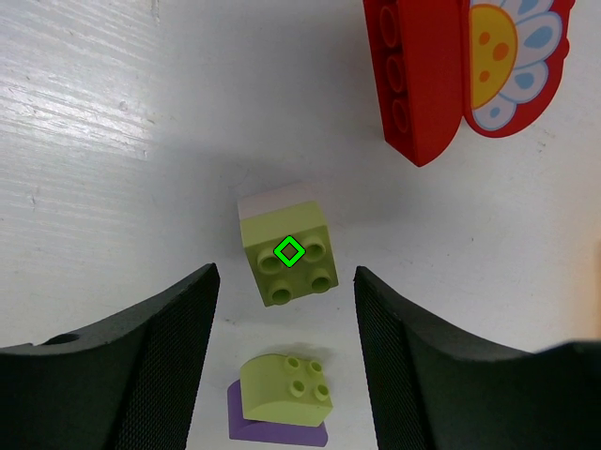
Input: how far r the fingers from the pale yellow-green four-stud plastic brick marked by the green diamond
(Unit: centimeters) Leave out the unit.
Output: 1.7
